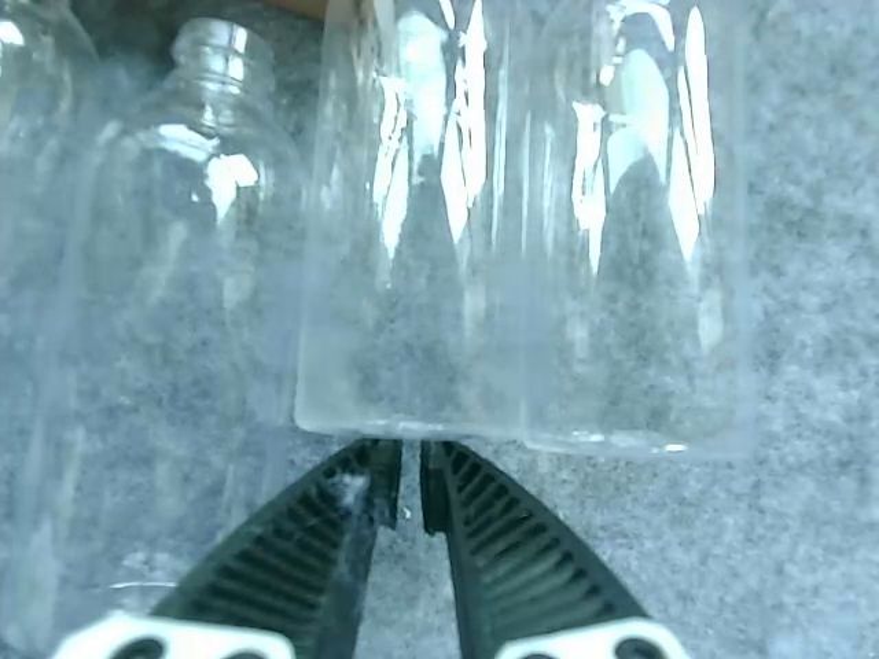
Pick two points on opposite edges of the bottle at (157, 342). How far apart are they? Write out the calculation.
Physical size ≈ 5.1 cm
Edges: (56, 321), (293, 370)
Size in the image = √((293 − 56)² + (370 − 321)²) = 242 px
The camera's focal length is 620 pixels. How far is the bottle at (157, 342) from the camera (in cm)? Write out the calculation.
Distance = focal length × physical size ÷ size in the image = 620 × 5.1 ÷ 242 = 13.1 cm
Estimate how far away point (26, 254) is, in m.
0.134
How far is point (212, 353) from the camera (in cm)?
13.3
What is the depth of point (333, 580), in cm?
8.8
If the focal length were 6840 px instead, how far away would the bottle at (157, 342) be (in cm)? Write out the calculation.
Distance = focal length × physical size ÷ size in the image = 6840 × 5.1 ÷ 242 = 144.1 cm
